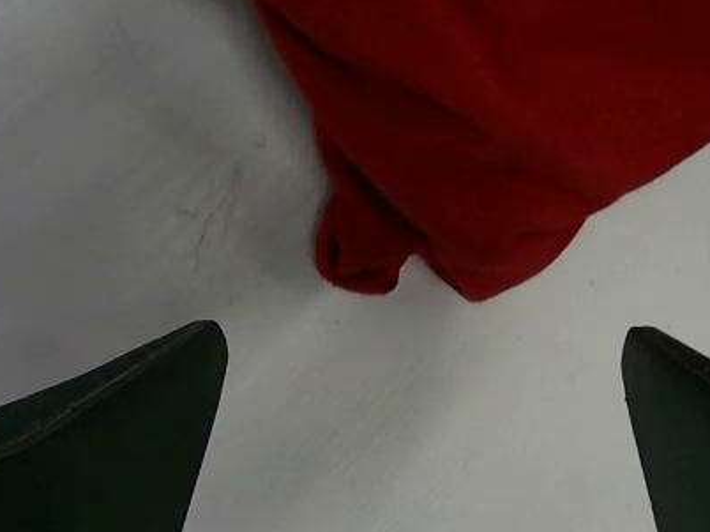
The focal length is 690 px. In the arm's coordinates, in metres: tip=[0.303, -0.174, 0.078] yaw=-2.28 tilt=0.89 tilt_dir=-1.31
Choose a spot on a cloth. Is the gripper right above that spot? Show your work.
Cloth: at (520, 15)
Spot straight below the gripper: (321, 291)
Error right in the image ≈ 0.040 m
Error up in the image ≈ 0.072 m
Image right, in the arm's axes = (cos(yaw), sin(yaw)) = (cos(-2.28), sin(-2.28)) = (-0.651, -0.759)
Image up, in the arm's axes = (-sin(yaw), cos(yaw)) = (0.759, -0.651)
Move = error right * image right + error up * image up = 0.040 * (-0.651, -0.759) + 0.072 * (0.759, -0.651) = (0.029, -0.077) m
Target = tip + move = (0.303, -0.174) + (0.029, -0.077) = (0.332, -0.251) m
Length of the move = sqrt(0.029^2 + (-0.077)^2) = 0.082 m
Lined up (within 0.02 m)? 0.082 >= 0.02, so no
